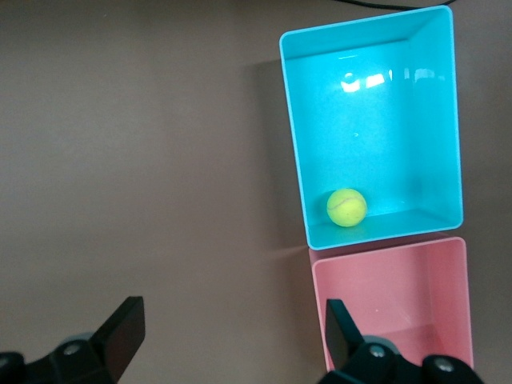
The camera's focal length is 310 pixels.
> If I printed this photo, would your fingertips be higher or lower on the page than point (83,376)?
In the photo, the fingertips appear higher than point (83,376).
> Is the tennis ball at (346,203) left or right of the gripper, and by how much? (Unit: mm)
The lateral shift required before the jaws line up with the tennis ball at (346,203) is 161 millimetres to the right.
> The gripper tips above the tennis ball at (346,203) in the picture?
No.
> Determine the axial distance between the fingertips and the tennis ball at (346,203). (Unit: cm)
The remaining forward travel before the fingers are even with the tennis ball at (346,203) is 35.4 centimetres.
